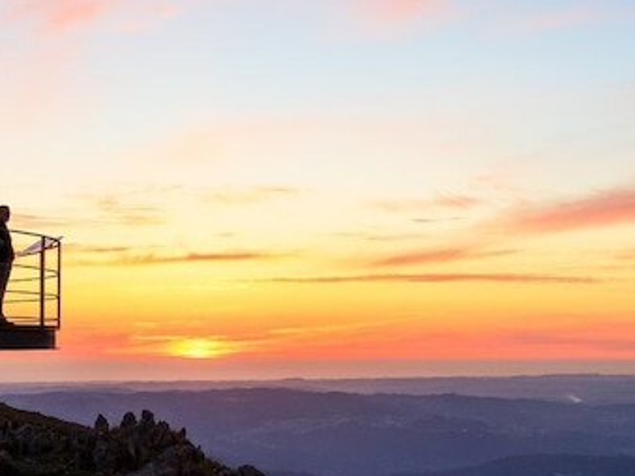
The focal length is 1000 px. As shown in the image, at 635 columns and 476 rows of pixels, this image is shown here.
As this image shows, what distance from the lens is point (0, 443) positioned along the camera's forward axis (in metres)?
19.4

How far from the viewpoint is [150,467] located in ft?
57.3

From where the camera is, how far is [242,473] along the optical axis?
1898 cm

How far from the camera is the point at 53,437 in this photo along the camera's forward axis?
21783mm

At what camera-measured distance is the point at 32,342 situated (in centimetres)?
2563

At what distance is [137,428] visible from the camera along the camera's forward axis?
65.9 ft
